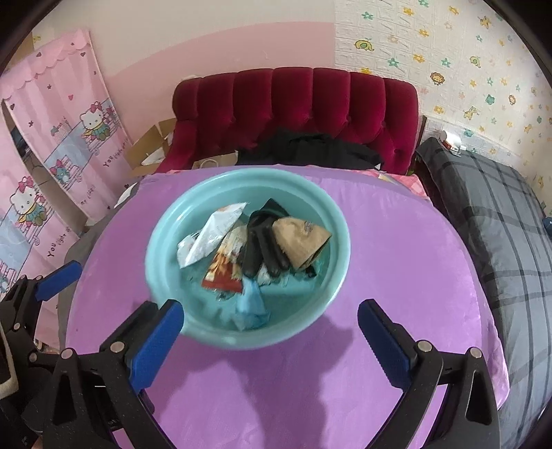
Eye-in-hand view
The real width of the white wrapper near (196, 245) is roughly 3.4 centimeters.
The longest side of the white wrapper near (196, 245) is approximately 12.9 centimeters.
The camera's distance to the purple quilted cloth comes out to 22.4 centimeters.
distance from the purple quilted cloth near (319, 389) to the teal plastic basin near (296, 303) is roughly 12.8 centimeters
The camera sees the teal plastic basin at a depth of 28.6 centimeters.
